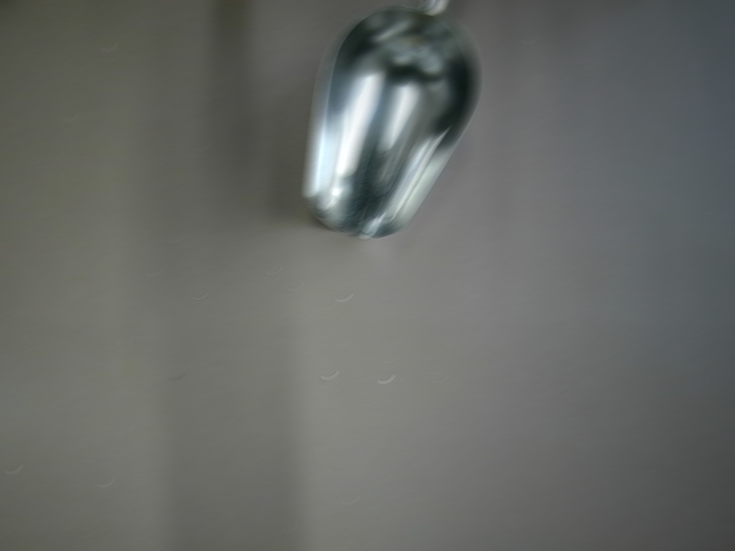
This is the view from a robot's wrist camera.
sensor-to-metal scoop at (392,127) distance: 13.9 inches
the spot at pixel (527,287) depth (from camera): 14.7 inches
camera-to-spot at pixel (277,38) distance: 14.9 inches
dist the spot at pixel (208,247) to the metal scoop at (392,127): 6.0 inches
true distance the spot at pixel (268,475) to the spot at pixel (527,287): 8.8 inches
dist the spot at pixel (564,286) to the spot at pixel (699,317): 3.9 inches
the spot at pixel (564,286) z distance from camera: 14.7 inches
